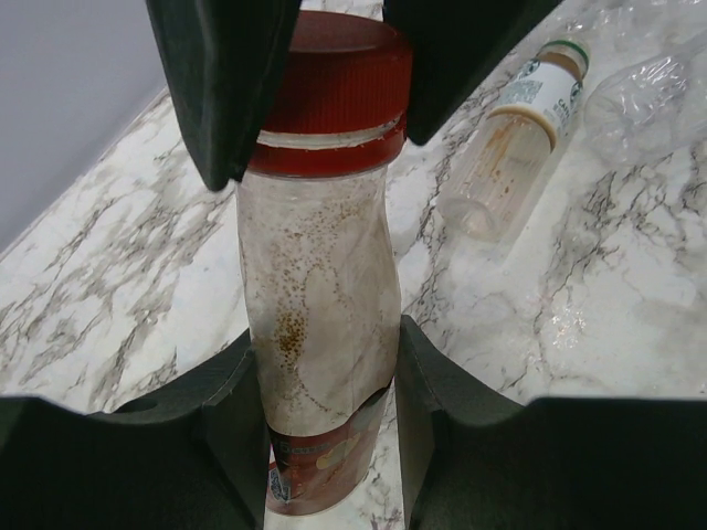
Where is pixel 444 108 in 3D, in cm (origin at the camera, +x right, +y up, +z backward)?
(1.9, 3.4, -9.2)

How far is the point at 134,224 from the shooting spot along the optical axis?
44.1 centimetres

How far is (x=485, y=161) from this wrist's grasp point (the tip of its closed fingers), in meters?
0.188

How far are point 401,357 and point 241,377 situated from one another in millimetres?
38

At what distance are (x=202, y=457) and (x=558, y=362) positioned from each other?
0.824 feet

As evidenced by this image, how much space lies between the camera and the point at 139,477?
5.1cm

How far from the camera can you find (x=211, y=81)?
0.054 metres

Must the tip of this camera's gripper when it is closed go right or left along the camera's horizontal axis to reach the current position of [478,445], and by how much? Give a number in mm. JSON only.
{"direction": "right", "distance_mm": 20}

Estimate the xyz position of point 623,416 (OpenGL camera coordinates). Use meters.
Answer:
(0.021, -0.011, -0.033)

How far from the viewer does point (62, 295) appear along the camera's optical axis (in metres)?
0.425

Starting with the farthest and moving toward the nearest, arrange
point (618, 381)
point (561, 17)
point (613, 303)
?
1. point (561, 17)
2. point (613, 303)
3. point (618, 381)

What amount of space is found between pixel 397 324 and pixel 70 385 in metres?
0.367

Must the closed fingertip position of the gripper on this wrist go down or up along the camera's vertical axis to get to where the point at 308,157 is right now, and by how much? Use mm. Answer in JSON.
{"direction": "up", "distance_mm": 39}

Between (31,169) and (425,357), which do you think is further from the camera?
(31,169)

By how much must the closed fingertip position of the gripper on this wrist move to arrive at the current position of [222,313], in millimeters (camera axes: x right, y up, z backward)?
(-104, -16, -208)

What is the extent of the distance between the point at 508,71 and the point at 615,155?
13.5 cm

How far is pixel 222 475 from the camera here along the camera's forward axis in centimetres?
7.1

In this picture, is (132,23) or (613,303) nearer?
(613,303)

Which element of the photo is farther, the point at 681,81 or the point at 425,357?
the point at 681,81

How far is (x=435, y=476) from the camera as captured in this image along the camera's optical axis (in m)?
0.062

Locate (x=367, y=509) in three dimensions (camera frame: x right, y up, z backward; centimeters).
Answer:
(0.6, -14.4, -26.0)

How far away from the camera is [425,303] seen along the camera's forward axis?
0.308 meters

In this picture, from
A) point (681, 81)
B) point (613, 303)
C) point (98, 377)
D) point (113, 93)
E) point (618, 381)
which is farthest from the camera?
point (113, 93)

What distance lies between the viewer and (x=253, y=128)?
63mm

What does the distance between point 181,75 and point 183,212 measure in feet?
1.293

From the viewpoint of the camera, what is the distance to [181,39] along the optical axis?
0.058 metres

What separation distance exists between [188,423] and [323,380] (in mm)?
48
